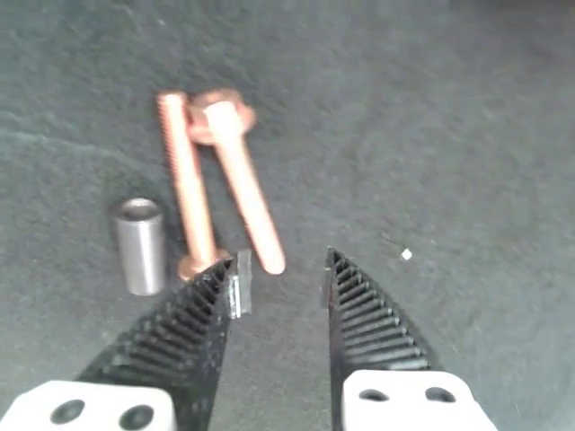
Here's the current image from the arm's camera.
How far back from the lens is the loose sleeve at pixel (142, 247)?
=> 154 millimeters.
Distance from camera: which is greater, the spot at (392, 332) or the spot at (72, 34)?
=> The spot at (72, 34).
When you look at this picture and think about how far things are from the camera, which would you say is nearer, the spot at (39, 273) or the spot at (46, 41)?
=> The spot at (46, 41).
What distance separates the spot at (327, 138) from the camera?
=> 135 millimeters.
the depth at the spot at (281, 271)?
=> 161 millimeters.
